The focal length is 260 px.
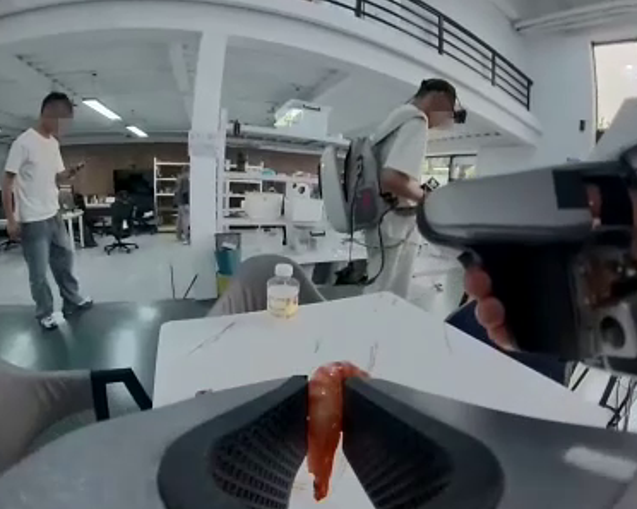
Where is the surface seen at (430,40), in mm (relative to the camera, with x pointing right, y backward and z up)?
(1454, -2644, 2829)

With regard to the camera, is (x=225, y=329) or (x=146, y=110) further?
(x=146, y=110)

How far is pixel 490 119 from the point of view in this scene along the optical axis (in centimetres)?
306.1

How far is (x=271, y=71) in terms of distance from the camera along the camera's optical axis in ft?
9.39

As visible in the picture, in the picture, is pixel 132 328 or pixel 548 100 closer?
pixel 132 328

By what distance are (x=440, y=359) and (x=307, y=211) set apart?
2085mm

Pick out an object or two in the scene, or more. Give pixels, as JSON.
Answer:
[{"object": "backpack", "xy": [353, 189]}, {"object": "open floor", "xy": [137, 273]}]

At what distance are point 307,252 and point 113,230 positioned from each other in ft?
12.75

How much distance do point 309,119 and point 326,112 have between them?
18.0cm

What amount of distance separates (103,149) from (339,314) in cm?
721.6

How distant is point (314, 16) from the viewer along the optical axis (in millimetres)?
1810

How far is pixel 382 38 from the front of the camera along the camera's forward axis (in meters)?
2.11

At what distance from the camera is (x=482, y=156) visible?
4.73m

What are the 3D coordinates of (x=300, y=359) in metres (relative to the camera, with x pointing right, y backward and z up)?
(-0.036, -0.488, -0.206)

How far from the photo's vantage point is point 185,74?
2686 mm

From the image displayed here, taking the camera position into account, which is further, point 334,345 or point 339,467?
point 334,345

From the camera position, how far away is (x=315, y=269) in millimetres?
3091

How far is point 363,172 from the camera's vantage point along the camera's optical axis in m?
1.08
